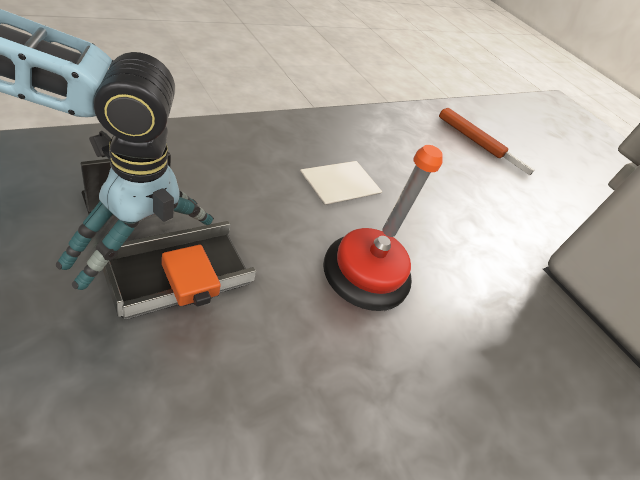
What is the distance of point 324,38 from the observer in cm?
347.2

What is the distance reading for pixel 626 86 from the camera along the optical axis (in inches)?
181.38

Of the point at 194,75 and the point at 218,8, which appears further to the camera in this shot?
the point at 218,8

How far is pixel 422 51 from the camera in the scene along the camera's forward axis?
3.835 m

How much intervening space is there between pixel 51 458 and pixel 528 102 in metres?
1.500

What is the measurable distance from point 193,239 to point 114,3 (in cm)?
301.3

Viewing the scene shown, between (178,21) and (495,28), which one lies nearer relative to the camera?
(178,21)

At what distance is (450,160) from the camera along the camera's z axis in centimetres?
105.0

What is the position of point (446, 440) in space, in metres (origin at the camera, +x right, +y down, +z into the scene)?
(0.163, 0.259, 0.574)

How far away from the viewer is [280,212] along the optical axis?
779mm

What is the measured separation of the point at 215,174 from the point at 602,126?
130.6 cm

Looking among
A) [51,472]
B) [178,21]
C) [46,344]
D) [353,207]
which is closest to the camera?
[51,472]

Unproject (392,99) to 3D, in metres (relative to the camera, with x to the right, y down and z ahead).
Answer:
(0.501, -0.970, 3.075)

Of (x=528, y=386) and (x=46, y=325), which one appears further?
(x=528, y=386)

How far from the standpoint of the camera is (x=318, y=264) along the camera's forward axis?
2.364 ft

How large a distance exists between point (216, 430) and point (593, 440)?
1.726ft

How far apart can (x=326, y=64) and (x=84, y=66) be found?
9.825ft

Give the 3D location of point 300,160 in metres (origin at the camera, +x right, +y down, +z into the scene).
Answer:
(-0.039, -0.160, 0.896)

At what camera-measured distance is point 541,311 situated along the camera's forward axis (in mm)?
784

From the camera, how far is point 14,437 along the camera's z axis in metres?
0.453

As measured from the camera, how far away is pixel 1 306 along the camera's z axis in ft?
1.771

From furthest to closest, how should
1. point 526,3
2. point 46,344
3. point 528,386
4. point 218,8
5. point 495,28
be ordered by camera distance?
point 526,3
point 495,28
point 218,8
point 528,386
point 46,344

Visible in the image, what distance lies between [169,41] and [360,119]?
2243 mm
